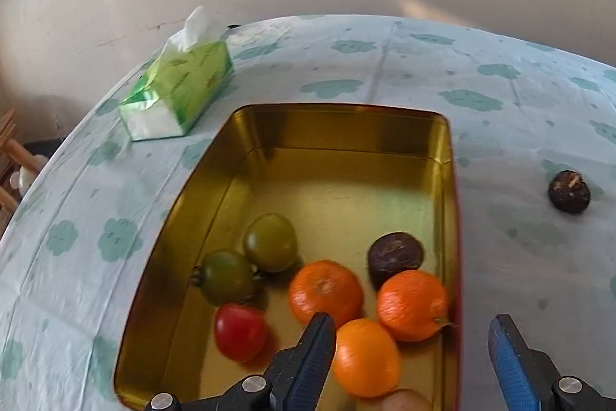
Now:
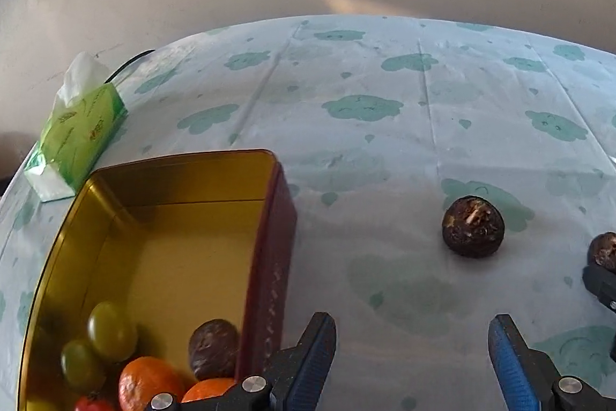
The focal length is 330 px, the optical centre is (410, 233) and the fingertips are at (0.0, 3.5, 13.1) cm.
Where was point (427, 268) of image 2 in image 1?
[541, 215]
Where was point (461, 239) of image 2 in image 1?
[566, 197]
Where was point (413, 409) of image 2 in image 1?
[545, 308]
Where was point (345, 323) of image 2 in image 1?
[490, 246]
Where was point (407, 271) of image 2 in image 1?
[529, 216]
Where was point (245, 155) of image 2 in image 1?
[417, 114]
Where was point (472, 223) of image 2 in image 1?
[573, 187]
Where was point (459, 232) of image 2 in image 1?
[565, 192]
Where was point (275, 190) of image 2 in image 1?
[449, 142]
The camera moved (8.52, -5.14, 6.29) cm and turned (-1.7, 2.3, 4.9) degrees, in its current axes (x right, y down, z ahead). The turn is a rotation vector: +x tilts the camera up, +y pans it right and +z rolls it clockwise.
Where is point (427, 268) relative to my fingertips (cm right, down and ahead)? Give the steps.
Same point in image 1: (541, 215)
Lens distortion: too large to triangulate
Estimated depth ≈ 19.6 cm
Right of the camera = (x − centre x) × depth / focal length = (427 − 410) × 19.6 / 330 = 1.0 cm
Down from the camera = (y − centre y) × depth / focal length = (268 − 233) × 19.6 / 330 = 2.1 cm
Offset = (right, down, depth) − fingertips = (1.0, 2.1, 19.6) − (0.0, 3.5, 13.1) = (1.0, -1.4, 6.5) cm
Would the fingertips close on that exact spot? no
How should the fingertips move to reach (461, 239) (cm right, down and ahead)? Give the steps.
Same point in image 1: (566, 197)
Lens distortion: too large to triangulate
Estimated depth ≈ 19.1 cm
Right of the camera = (x − centre x) × depth / focal length = (461 − 410) × 19.1 / 330 = 3.0 cm
Down from the camera = (y − centre y) × depth / focal length = (239 − 233) × 19.1 / 330 = 0.3 cm
Offset = (right, down, depth) − fingertips = (3.0, 0.3, 19.1) − (0.0, 3.5, 13.1) = (3.0, -3.2, 6.0) cm
Would the fingertips close on that exact spot? no
